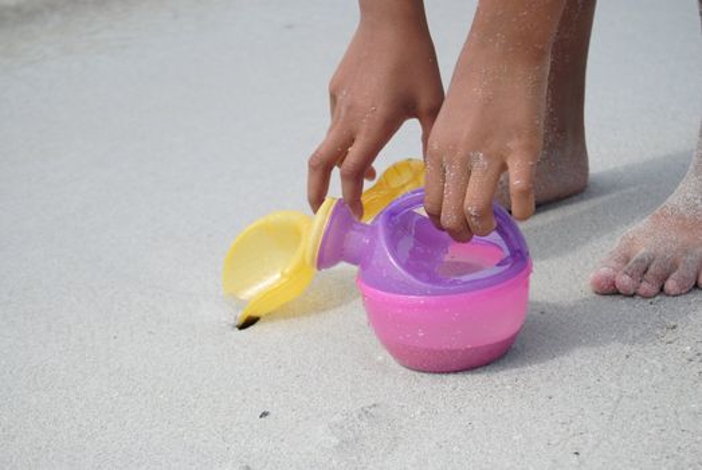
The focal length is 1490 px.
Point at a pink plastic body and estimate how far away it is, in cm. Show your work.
Position in the image: (448, 324)
Edges: (373, 329), (525, 317)
Size in pixels = √((525 − 373)² + (329 − 317)²) = 152 px
Physical size ≈ 9.5 cm
Depth = focal length × physical size ÷ size in pixels = 1490 × 9.5 ÷ 152 = 93.1 cm
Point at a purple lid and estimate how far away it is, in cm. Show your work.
Position in the image: (422, 251)
Edges: (322, 241), (529, 262)
Size in pixels = √((529 − 322)² + (262 − 241)²) = 208 px
Physical size ≈ 13.4 cm
Depth = focal length × physical size ÷ size in pixels = 1490 × 13.4 ÷ 208 = 96.0 cm
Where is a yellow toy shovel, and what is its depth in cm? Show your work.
Position in the image: (295, 246)
Edges: (226, 292), (419, 160)
Size in pixels = √((419 − 226)² + (292 − 160)²) = 234 px
Physical size ≈ 17.0 cm
Depth = focal length × physical size ÷ size in pixels = 1490 × 17.0 ÷ 234 = 108.2 cm
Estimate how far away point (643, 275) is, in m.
1.022
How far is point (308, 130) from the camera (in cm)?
140.4
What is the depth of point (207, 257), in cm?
115.8
